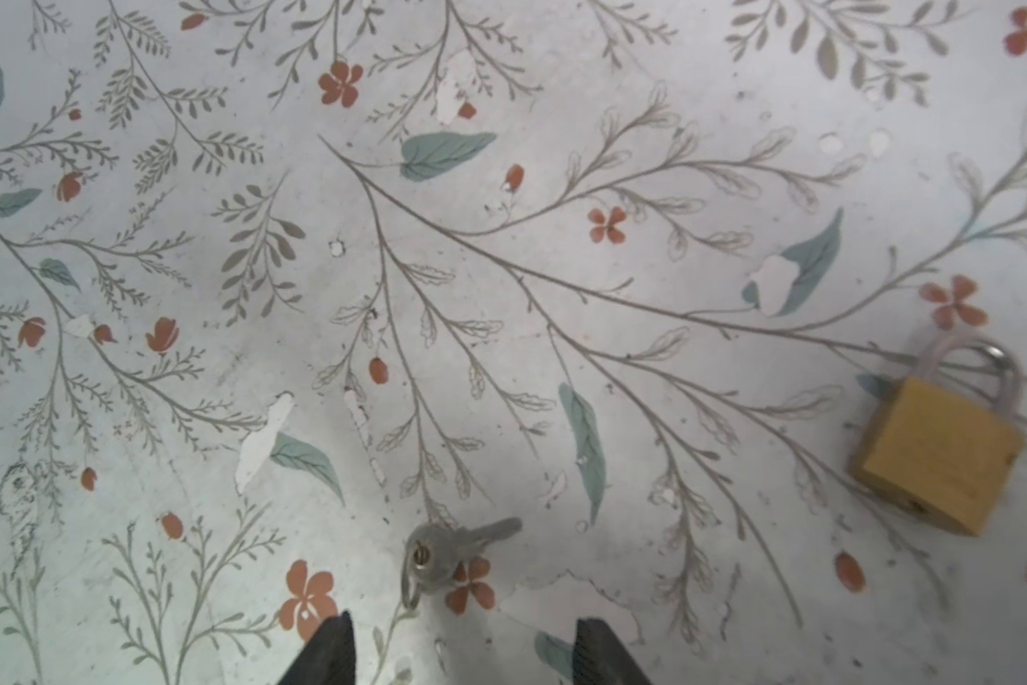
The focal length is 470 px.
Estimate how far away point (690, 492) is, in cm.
12.1
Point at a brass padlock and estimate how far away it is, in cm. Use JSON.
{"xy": [942, 447], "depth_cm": 10.4}
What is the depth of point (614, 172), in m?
0.145
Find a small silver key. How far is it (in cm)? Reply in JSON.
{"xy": [443, 547], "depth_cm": 12.8}
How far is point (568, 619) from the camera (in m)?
0.120
